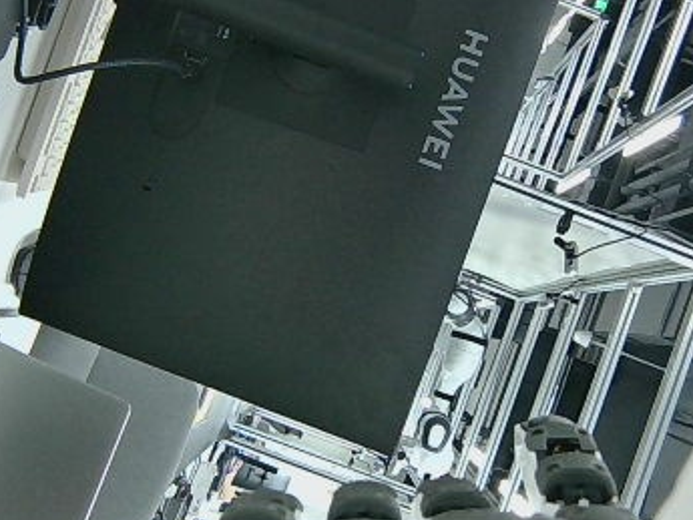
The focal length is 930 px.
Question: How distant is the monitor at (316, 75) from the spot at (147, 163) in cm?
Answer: 14.5 centimeters

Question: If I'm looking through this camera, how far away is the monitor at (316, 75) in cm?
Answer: 69.6 centimeters

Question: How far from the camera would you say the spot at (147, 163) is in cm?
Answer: 71.3 centimeters

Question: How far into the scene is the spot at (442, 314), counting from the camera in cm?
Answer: 69.3 centimeters

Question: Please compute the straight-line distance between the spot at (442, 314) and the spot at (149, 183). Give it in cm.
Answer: 24.3 centimeters

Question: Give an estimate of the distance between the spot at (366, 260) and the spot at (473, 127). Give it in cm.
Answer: 12.6 centimeters

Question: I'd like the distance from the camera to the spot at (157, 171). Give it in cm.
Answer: 71.2 centimeters

